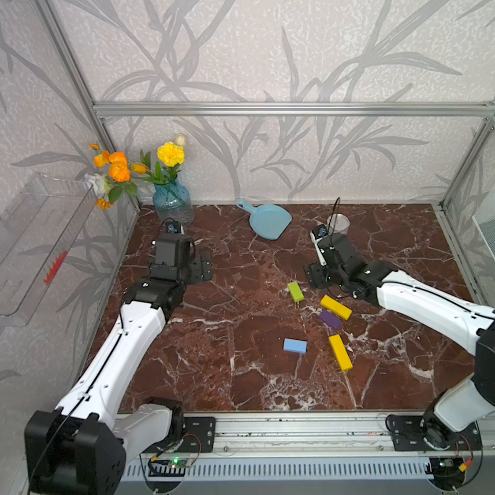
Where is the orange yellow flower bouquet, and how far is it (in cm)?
(122, 176), 80.8 cm
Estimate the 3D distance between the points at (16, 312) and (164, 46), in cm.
70.3
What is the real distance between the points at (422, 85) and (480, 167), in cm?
35.8
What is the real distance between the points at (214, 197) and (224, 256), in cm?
28.8
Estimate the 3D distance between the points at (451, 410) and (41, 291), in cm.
81.8
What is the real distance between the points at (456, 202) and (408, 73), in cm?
54.8
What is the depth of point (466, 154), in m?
1.10
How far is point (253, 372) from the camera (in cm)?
84.6
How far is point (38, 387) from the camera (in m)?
0.77
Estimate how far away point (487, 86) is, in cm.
93.1
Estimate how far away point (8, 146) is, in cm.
69.0
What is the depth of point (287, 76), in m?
0.92
